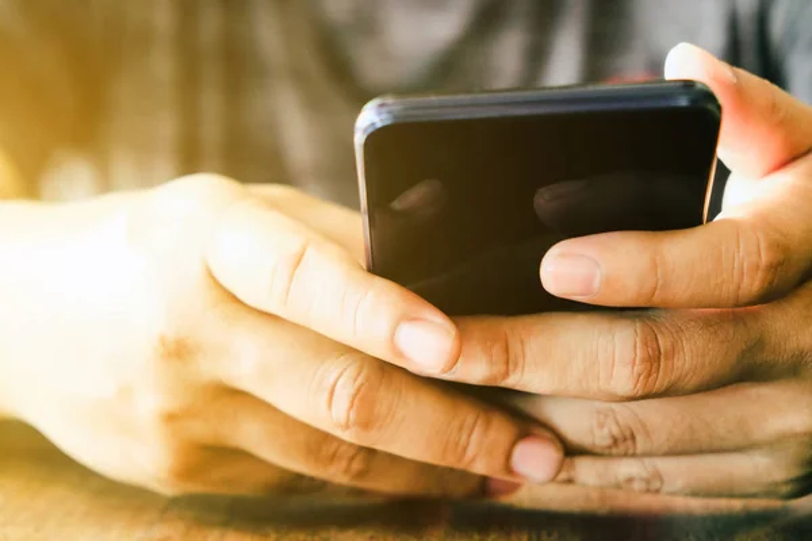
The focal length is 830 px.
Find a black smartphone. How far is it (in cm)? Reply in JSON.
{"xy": [525, 181], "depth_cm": 16.8}
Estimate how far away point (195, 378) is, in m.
0.195
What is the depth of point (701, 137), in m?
0.163
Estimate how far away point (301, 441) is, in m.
0.202
